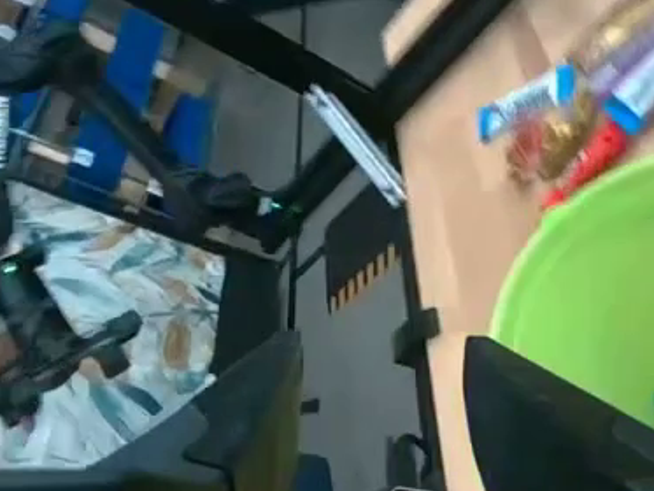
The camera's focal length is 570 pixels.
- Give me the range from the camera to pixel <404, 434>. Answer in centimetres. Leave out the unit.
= 43.7
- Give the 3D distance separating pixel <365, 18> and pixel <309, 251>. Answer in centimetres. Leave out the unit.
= 126.1
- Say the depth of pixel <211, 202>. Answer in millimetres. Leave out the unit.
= 733
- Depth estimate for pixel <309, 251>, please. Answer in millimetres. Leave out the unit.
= 2756
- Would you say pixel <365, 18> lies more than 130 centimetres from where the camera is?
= Yes.
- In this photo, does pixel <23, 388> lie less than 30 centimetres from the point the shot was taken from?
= No.
